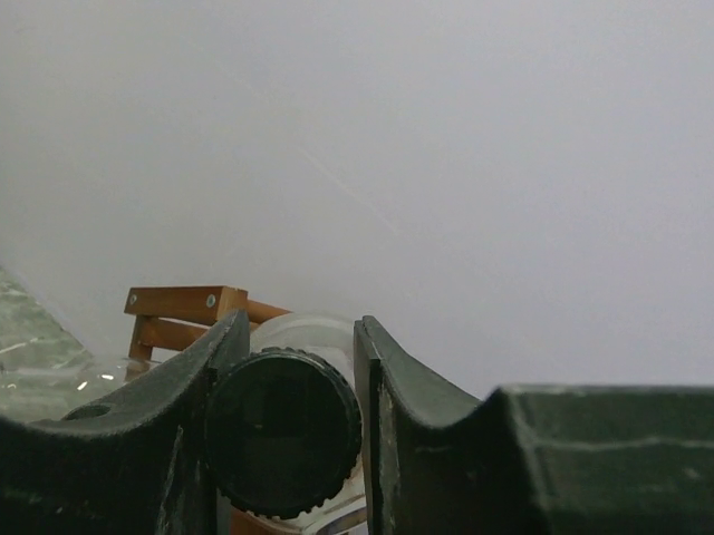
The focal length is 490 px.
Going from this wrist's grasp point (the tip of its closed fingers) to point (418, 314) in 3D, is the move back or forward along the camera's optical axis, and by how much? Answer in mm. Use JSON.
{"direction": "forward", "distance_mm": 258}

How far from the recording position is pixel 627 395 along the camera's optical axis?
3.6 cm

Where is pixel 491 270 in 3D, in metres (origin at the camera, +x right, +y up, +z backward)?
(0.105, -0.002, -0.390)

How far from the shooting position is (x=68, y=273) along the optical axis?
0.473 meters

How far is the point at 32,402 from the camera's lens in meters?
0.238

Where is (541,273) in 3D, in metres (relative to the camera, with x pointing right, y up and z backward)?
(0.141, -0.005, -0.383)

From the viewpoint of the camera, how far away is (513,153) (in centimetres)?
37.7

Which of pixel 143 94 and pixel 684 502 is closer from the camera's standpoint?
pixel 684 502

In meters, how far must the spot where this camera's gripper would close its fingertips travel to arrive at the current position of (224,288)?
0.127

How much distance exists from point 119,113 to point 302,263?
228 millimetres

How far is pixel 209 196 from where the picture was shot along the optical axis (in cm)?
43.2

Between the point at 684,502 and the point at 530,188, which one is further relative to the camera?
the point at 530,188

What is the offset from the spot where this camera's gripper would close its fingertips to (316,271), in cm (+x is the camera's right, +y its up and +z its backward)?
(-2.0, 1.5, -27.1)

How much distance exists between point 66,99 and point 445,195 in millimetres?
376

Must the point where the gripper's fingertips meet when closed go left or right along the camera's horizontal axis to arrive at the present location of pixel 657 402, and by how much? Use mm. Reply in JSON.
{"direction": "right", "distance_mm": 38}

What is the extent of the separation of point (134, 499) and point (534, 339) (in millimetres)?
373

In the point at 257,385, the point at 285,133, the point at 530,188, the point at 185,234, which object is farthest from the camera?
the point at 185,234

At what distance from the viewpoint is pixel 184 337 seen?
0.321 metres

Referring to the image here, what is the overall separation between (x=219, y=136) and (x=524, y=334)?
12.12 inches

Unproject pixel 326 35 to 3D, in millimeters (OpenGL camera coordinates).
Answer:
(-26, 190, -392)

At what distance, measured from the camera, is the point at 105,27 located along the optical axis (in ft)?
1.420

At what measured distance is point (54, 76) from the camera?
1.478 feet

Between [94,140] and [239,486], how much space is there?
0.459 m

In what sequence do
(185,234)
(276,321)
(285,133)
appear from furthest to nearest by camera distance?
(185,234), (285,133), (276,321)

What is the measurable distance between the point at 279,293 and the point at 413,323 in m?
0.120

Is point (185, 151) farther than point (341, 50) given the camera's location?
Yes

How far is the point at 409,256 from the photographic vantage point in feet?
1.318
